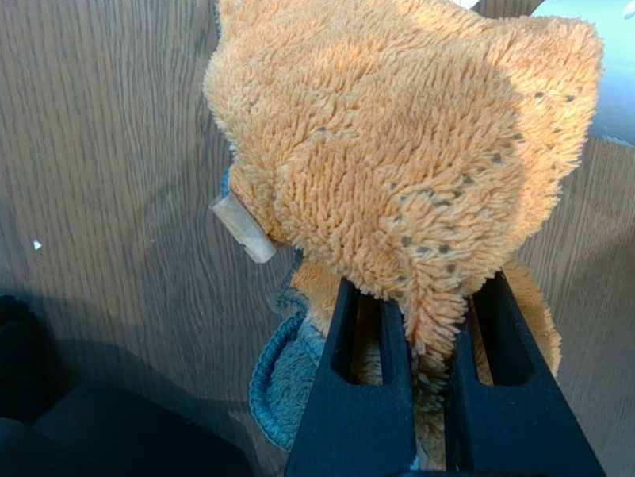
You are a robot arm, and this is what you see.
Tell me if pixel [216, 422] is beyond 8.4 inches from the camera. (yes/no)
Yes

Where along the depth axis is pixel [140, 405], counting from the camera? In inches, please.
The camera sees pixel [140, 405] at a depth of 19.9 inches.

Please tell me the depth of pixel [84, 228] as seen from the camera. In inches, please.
From the lens, pixel [84, 228] is about 18.2 inches away.

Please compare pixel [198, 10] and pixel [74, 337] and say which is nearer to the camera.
Of pixel [198, 10] and pixel [74, 337], the shallower in depth is pixel [198, 10].

